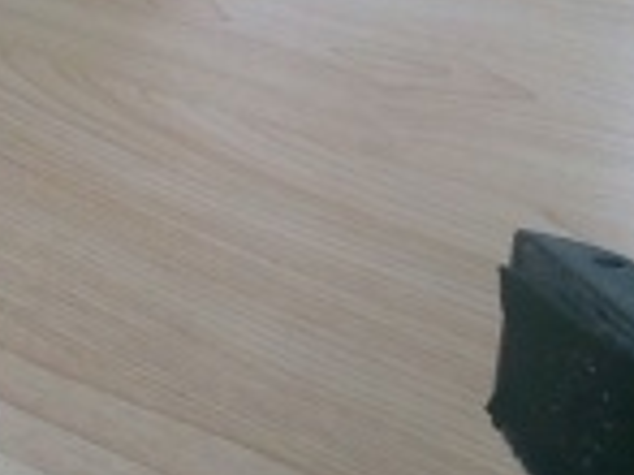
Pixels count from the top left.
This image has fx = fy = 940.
The spot at 88,213 lies at roughly 23.2 cm from the camera.
The estimated depth of the spot at 295,183 from the camera is 24.5 cm.
Between the spot at 226,291 and the spot at 273,174, the nearer to the camera turns out to be the spot at 226,291.
Measured from the camera, the spot at 493,118 is 27.2 cm away.
